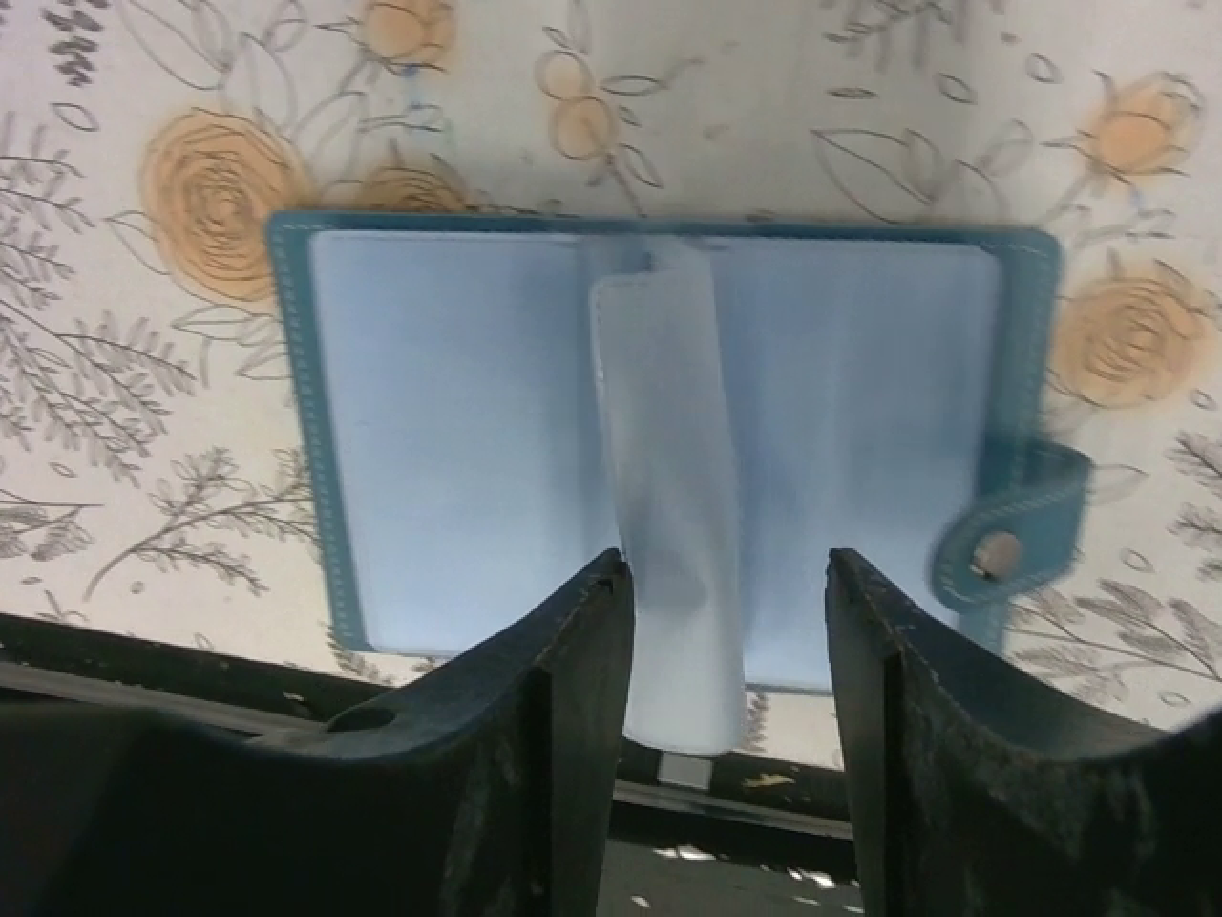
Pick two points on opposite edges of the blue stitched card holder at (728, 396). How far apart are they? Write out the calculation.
Physical span ≈ 16.5 cm
Opposite edges: (306, 444), (1087, 464)
Apparent span = √((1087 − 306)² + (464 − 444)²) = 781 px
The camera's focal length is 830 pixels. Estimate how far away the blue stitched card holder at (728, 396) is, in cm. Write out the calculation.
Depth = focal length × physical span ÷ apparent span = 830 × 16.5 ÷ 781 = 17.5 cm
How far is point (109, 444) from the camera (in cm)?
19.7
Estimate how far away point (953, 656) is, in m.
0.095
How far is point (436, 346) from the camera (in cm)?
16.7
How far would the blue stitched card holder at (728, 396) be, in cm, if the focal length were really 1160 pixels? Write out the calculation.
Depth = focal length × physical span ÷ apparent span = 1160 × 16.5 ÷ 781 = 24.5 cm
